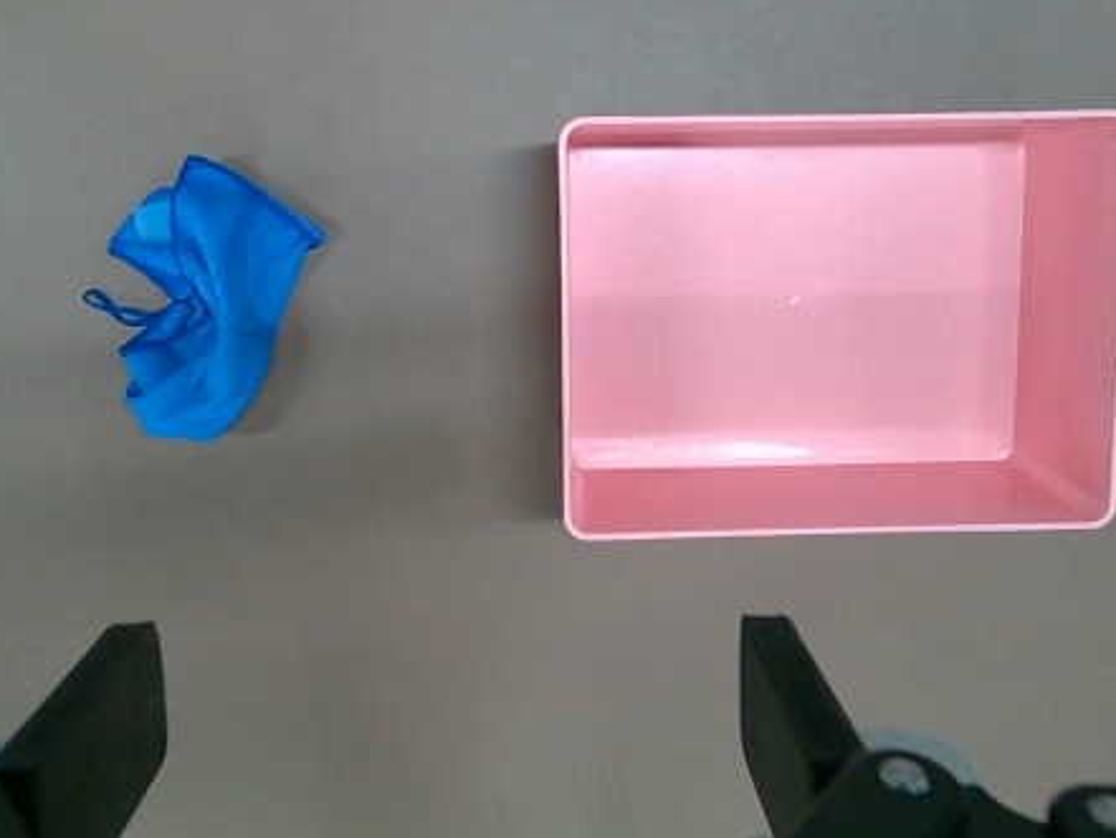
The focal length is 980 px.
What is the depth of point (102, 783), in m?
0.127
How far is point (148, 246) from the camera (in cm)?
63.0
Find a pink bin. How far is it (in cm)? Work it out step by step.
Position in the image: (846, 325)
Edges: (847, 117), (852, 530)
Size in the image = √((852 - 847)² + (530 - 117)²) = 413 px
True size ≈ 25.2 cm
Distance = focal length × true size / size in the image = 980 × 25.2 / 413 = 59.8 cm
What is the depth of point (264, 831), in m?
0.695
